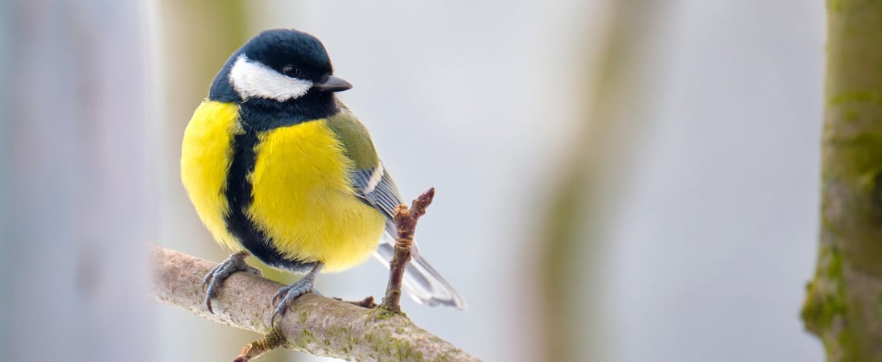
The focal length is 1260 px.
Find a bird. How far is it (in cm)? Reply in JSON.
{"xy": [292, 172], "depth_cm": 33.3}
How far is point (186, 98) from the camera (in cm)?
43.2
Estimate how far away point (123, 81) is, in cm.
22.6
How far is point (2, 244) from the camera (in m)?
0.214
